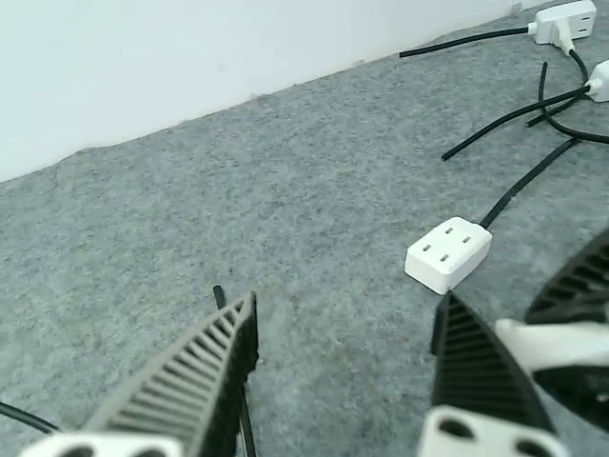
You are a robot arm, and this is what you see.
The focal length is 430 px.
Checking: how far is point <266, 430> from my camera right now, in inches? 8.6 inches
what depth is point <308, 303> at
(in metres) 0.269 metres
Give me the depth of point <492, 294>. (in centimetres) 25.0 centimetres
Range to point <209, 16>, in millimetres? 407 millimetres
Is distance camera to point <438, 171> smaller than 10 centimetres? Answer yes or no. no
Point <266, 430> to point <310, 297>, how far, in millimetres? 82 millimetres
